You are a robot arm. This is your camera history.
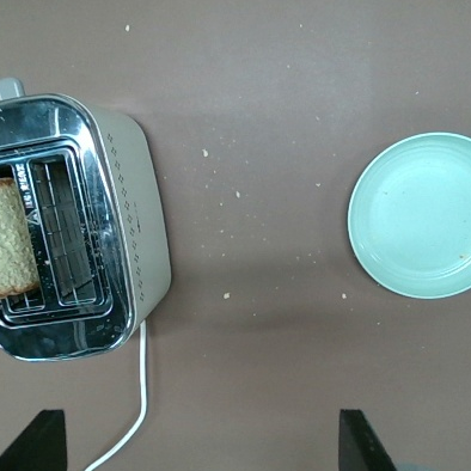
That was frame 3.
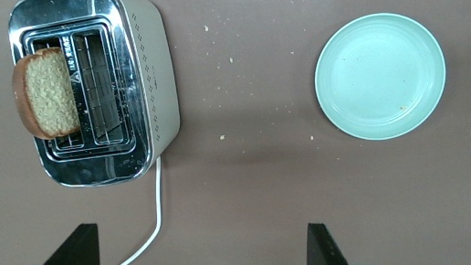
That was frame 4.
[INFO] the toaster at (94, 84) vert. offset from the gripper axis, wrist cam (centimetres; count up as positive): 5.3
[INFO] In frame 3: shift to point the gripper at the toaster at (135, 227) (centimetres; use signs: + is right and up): [-8.8, 5.2]
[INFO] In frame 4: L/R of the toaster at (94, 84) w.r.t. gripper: left
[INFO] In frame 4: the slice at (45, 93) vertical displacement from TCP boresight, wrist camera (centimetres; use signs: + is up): 4.4
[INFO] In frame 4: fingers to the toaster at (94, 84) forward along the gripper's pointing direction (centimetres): 28.6
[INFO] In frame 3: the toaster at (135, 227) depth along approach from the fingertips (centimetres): 30.5
